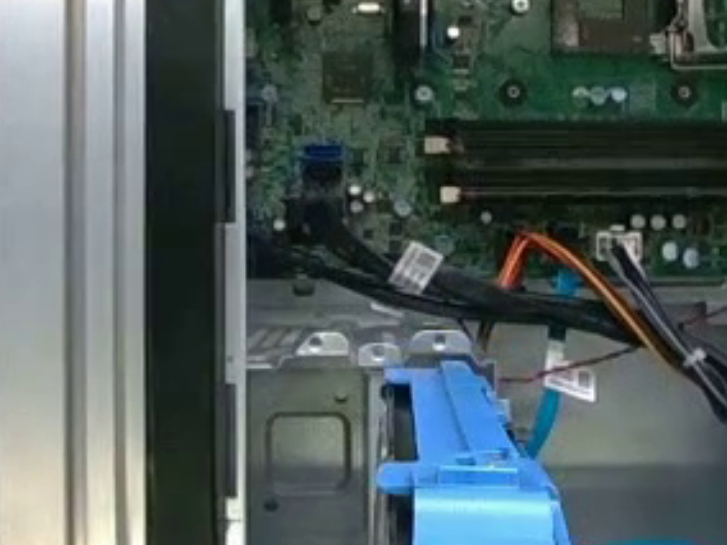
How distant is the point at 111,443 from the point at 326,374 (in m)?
0.099

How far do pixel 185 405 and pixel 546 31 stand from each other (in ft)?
0.801

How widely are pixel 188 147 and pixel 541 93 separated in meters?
0.205

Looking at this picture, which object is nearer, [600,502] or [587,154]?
[587,154]

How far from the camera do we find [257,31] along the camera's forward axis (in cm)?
43.1

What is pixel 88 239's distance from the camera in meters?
0.453

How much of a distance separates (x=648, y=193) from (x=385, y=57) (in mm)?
126

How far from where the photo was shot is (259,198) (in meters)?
0.432

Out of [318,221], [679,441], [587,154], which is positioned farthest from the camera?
[679,441]

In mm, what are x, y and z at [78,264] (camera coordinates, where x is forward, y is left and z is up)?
(453, 126, 4)

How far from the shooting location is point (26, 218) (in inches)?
17.83

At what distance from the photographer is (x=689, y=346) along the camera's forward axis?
1.248 ft

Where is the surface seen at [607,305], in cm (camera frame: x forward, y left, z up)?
(39.2, -9.5, -1.3)

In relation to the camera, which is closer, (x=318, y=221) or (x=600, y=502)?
(x=318, y=221)

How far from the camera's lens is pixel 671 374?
457mm

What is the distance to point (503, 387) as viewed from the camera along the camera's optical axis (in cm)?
39.1

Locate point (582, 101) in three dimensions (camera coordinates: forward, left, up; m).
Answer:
(0.434, -0.095, 0.074)

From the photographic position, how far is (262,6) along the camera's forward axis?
431 mm

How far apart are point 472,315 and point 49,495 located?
20.9 cm

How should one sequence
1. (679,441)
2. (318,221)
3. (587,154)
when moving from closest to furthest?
(318,221) < (587,154) < (679,441)

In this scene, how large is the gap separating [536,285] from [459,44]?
0.108 meters

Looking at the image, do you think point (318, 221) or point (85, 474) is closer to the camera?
point (318, 221)

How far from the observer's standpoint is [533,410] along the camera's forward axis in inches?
15.34
